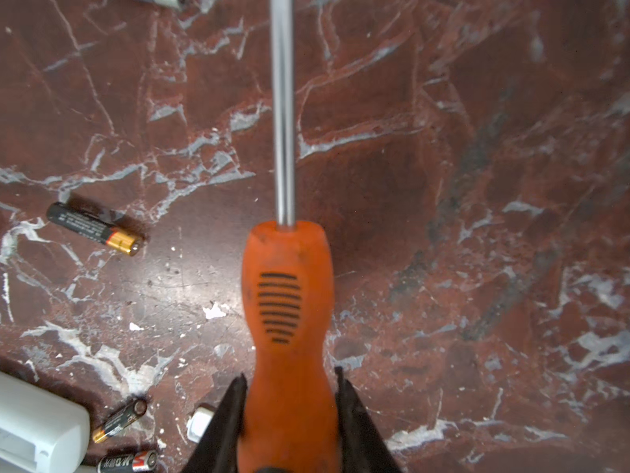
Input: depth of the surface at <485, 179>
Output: 4.6 in
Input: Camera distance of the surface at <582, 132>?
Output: 4.4 in
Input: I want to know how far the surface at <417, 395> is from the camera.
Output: 5.9 in
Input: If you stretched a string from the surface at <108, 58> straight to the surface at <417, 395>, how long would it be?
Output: 8.3 in
